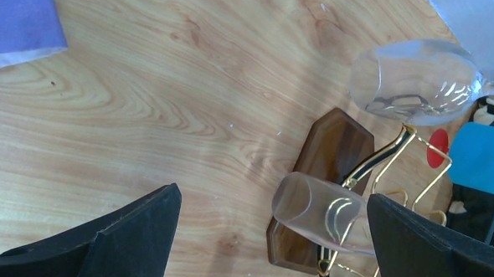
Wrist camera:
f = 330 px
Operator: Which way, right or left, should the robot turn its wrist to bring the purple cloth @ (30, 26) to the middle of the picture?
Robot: Left.
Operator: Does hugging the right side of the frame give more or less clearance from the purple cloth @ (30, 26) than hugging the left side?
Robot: More.
